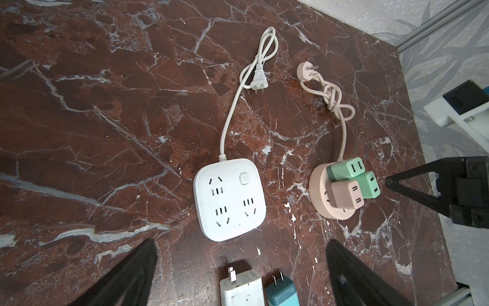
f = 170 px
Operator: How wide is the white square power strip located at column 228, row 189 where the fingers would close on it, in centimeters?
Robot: 10 cm
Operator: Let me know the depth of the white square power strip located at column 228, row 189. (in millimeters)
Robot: 242 mm
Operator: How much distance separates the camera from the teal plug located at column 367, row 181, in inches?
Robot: 11 in
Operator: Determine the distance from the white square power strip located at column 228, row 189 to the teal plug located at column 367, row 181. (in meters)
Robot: 0.24 m
